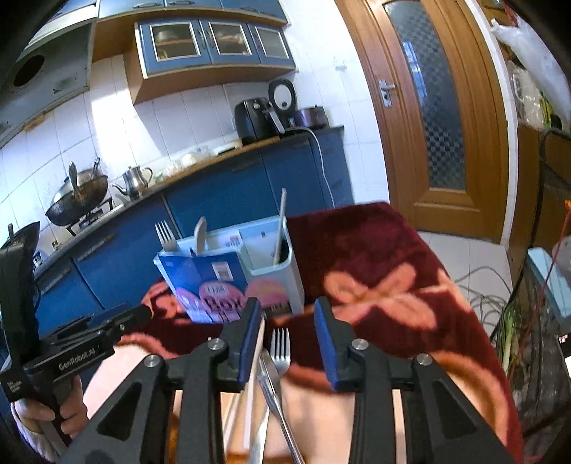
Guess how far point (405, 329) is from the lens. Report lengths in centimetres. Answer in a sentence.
Relative to the camera, point (405, 329) sits at a depth of 20.2 cm.

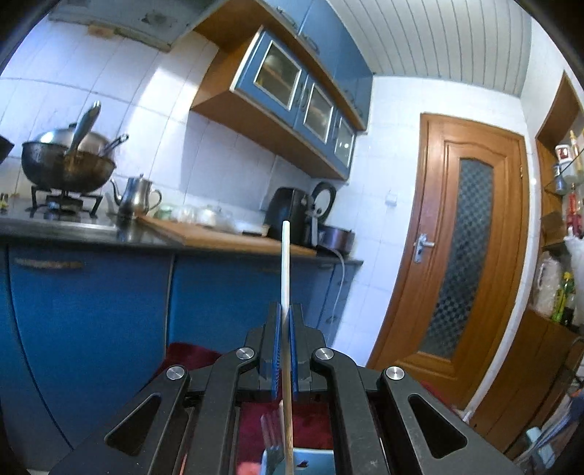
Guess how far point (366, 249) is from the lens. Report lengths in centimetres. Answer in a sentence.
Relative to the camera, point (366, 249) sits at a depth of 144.0 cm.

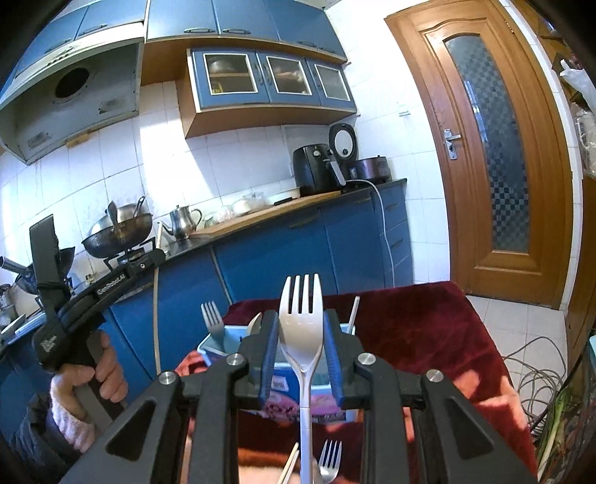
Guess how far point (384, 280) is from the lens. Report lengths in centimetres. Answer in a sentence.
Relative to the camera, point (384, 280) sits at a depth of 127.5 cm.

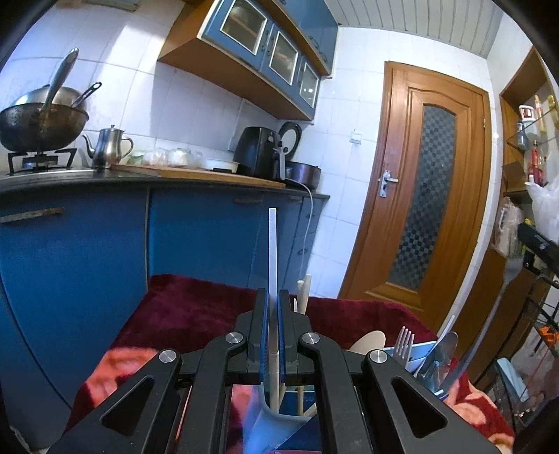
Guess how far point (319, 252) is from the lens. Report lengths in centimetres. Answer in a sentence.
Relative to the camera, point (319, 252) sits at a depth of 155.3 cm.

